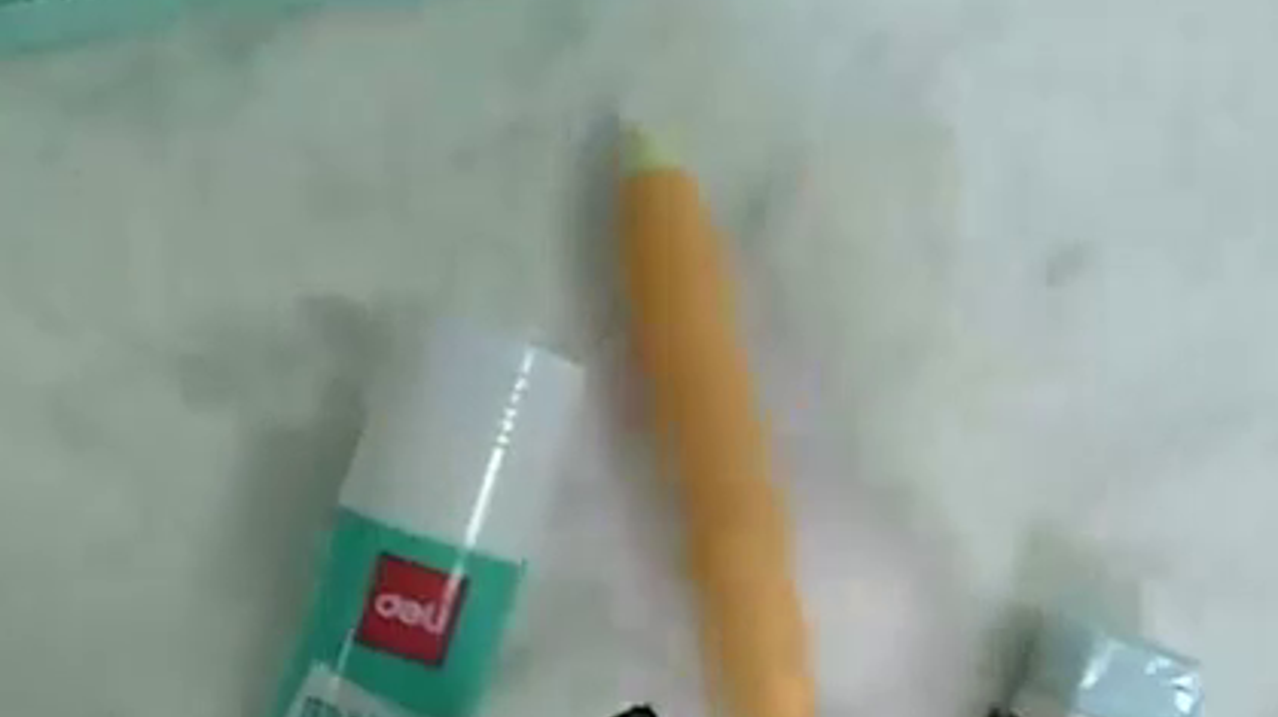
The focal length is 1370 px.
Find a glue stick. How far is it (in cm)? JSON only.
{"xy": [385, 684], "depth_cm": 13.5}
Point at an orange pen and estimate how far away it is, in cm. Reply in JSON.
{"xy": [748, 684], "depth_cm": 15.3}
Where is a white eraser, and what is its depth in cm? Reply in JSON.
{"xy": [1133, 697], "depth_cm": 15.8}
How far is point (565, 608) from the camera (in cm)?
15.6
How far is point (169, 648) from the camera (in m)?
0.147
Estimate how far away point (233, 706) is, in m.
0.149
